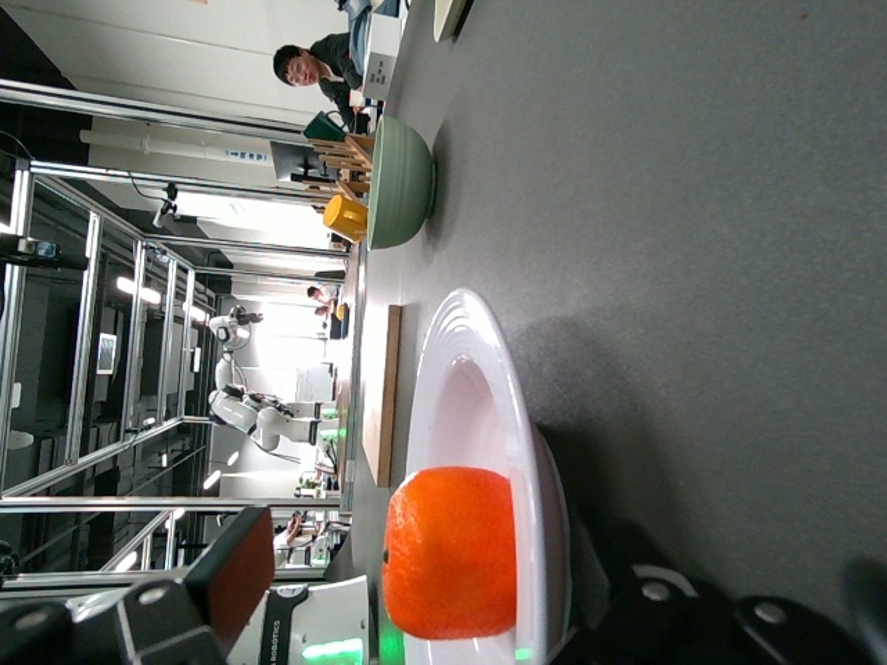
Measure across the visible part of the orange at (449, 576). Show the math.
Real size ≈ 6.3 cm
Edge pixels: (449, 467), (449, 637)
Size in pixels = 637 - 467 = 170 px
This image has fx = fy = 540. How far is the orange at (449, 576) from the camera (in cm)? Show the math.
Distance from the camera = focal length * real size / size in pixels = 540 * 6.3 / 170 = 20.0 cm
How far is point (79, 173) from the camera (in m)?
1.871
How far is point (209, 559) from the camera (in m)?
0.123
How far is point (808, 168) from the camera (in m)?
0.106
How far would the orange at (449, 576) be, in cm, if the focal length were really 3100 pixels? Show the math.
Distance from the camera = focal length * real size / size in pixels = 3100 * 6.3 / 170 = 114.9 cm
